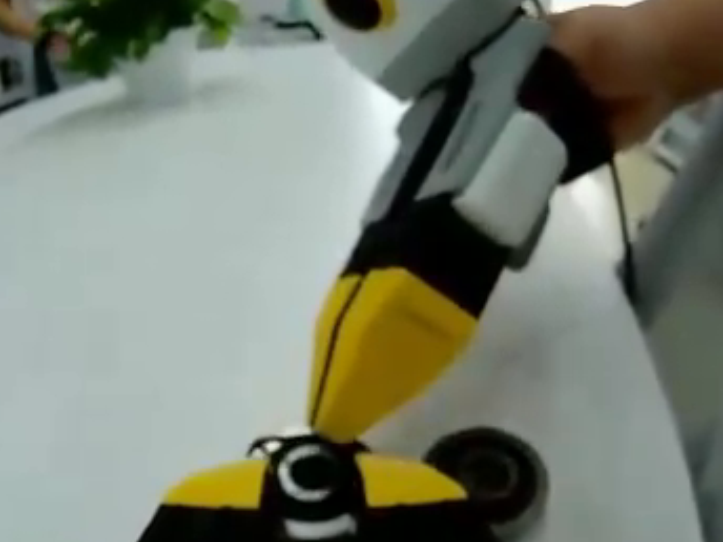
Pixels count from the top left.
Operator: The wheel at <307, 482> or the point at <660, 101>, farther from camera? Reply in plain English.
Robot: In this photo, of the wheel at <307, 482> and the point at <660, 101>, the more distant one is the point at <660, 101>.
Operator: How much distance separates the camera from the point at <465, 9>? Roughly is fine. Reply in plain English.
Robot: From the viewpoint of this photo, the point at <465, 9> is 12 cm away.
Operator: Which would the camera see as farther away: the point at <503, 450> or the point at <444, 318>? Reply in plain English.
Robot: Given the point at <503, 450> and the point at <444, 318>, the farther one from the lens is the point at <503, 450>.
